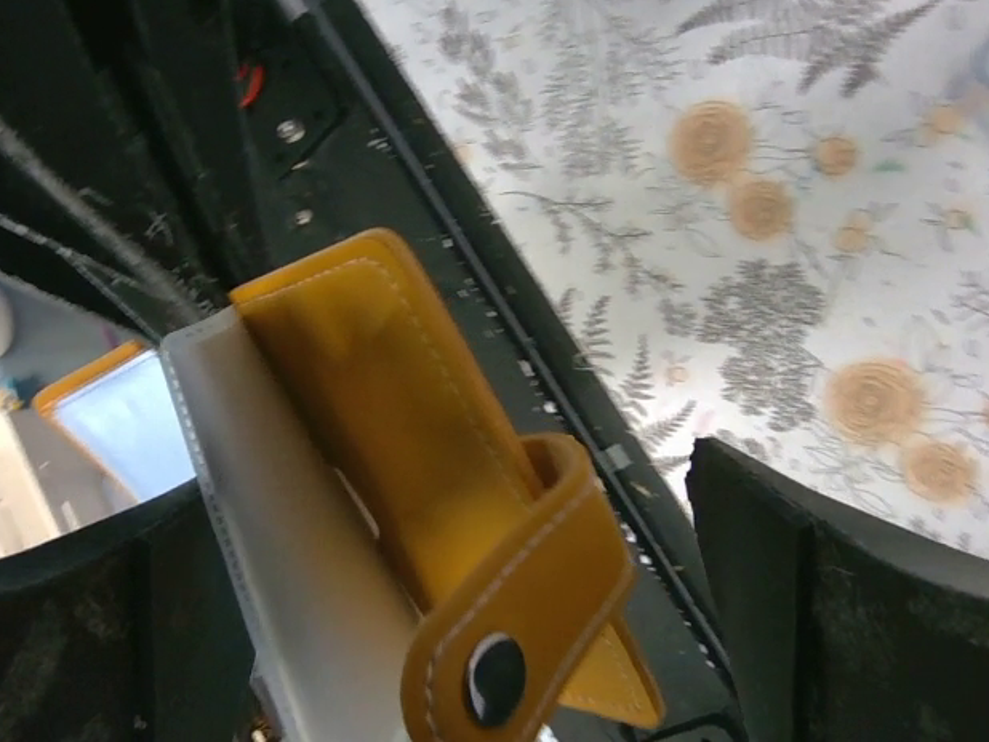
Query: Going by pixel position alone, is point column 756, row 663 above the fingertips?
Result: No.
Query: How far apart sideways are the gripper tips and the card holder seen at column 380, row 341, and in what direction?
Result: Roughly 0.017 metres left.
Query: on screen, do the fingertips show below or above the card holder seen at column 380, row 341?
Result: The fingertips appear below the card holder seen at column 380, row 341 in the picture.
